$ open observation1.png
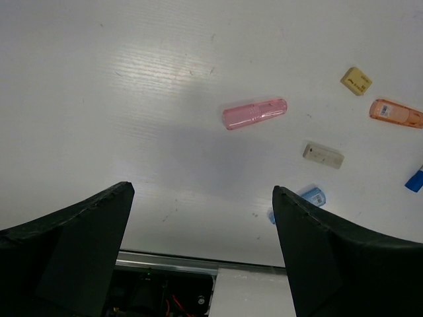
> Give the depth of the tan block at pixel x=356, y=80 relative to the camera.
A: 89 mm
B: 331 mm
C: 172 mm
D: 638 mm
B
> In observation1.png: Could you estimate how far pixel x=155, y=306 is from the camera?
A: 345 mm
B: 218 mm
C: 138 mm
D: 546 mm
A
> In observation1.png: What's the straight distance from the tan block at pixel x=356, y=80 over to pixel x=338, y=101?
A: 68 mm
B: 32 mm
B
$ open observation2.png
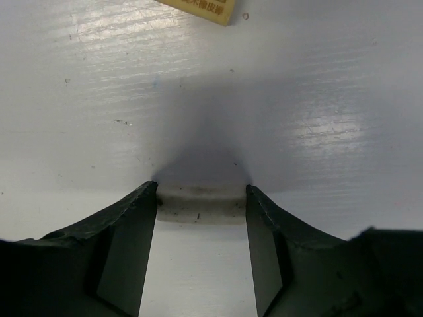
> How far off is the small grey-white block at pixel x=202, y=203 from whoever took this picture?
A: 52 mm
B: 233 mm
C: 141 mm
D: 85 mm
C
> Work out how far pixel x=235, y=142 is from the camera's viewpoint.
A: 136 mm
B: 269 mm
A
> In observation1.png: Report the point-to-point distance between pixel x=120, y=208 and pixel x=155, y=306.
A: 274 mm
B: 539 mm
A
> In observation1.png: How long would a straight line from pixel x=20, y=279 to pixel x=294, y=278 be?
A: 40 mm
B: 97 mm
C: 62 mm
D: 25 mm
B
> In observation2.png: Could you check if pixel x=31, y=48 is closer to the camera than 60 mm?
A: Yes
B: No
B
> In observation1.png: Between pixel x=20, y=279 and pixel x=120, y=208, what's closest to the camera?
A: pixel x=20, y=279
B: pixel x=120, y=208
A
